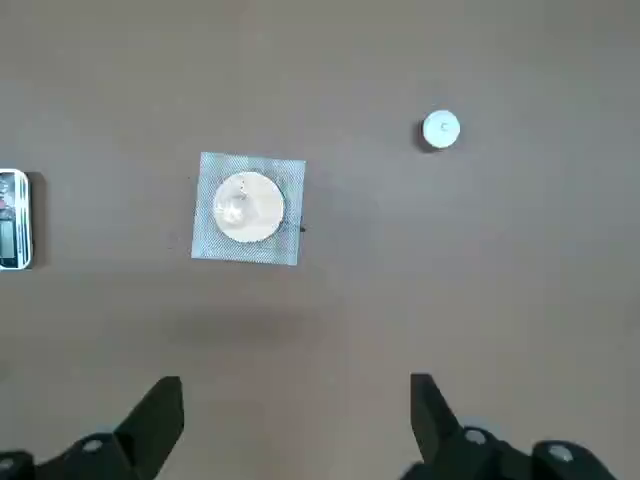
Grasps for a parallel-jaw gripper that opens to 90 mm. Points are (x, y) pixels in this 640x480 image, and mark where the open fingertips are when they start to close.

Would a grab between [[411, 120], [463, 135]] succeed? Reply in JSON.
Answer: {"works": true}

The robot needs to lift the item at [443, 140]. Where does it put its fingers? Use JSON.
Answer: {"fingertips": [[421, 113], [450, 152]]}

